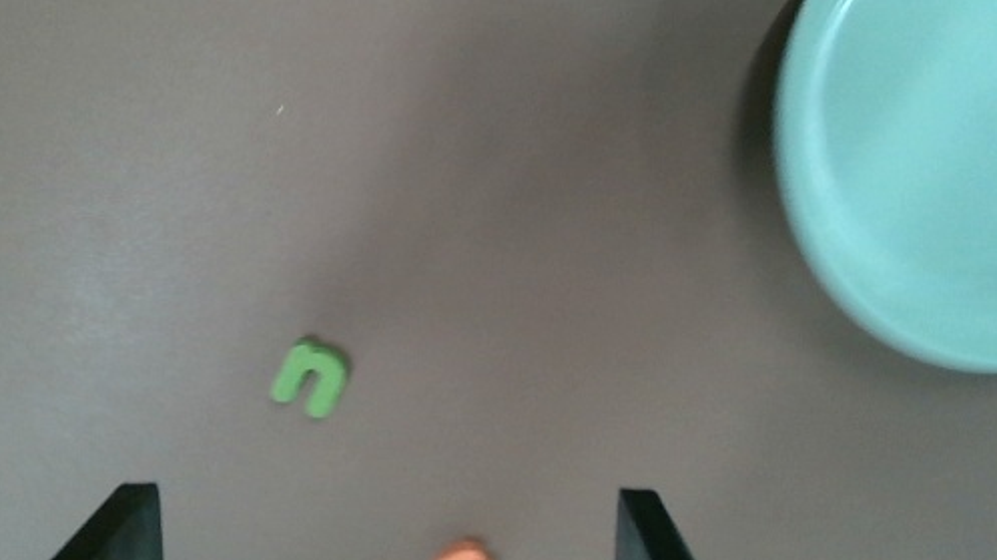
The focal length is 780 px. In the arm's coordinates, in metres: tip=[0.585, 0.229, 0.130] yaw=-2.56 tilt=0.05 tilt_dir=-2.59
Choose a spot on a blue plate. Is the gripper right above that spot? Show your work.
Blue plate: pixel (929, 105)
Spot straight below the gripper: (397, 338)
Gap right in the picture ≈ 0.206 m
Gap up in the picture ≈ 0.085 m
Picture right, in the arm's axes = (cos(yaw), sin(yaw)) = (cos(-2.56), sin(-2.56)) = (-0.836, -0.549)
Picture up, in the arm's axes = (-sin(yaw), cos(yaw)) = (0.549, -0.836)
Move = gap right × picture right + gap up × picture up = 0.206 × (-0.836, -0.549) + 0.085 × (0.549, -0.836) = (-0.126, -0.184) m
Goal = tip + move = (0.585, 0.229) + (-0.126, -0.184) = (0.459, 0.045) m
Length of the move = √((-0.126)² + (-0.184)²) = 0.223 m
Lined up (within 0.02 m)? 0.223 ≥ 0.02, so no
